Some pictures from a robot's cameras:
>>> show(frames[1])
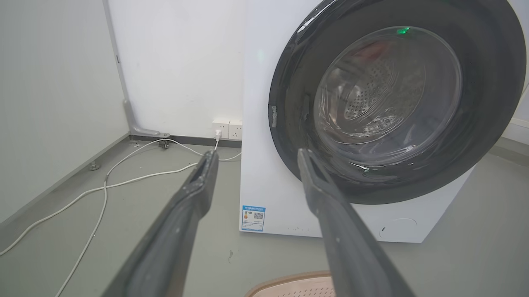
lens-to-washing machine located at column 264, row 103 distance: 17.4 inches.
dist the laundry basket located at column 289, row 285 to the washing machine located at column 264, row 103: 15.7 inches.
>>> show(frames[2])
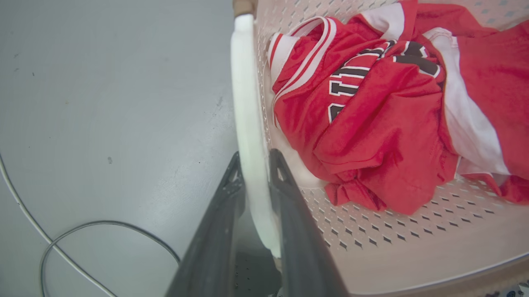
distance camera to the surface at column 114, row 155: 11.1 inches.
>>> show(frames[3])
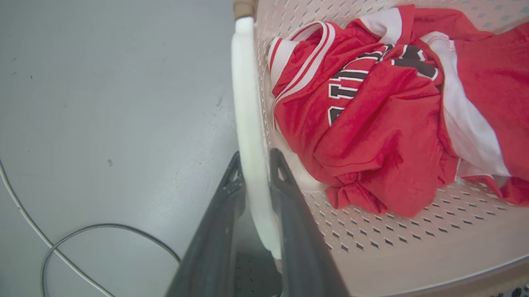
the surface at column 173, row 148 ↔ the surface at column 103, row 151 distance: 4.0 inches.
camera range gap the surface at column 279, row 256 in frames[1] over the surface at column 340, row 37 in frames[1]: 10.3 inches.
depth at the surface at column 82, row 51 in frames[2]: 10.5 inches.
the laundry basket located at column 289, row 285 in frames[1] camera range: 16.9 inches.
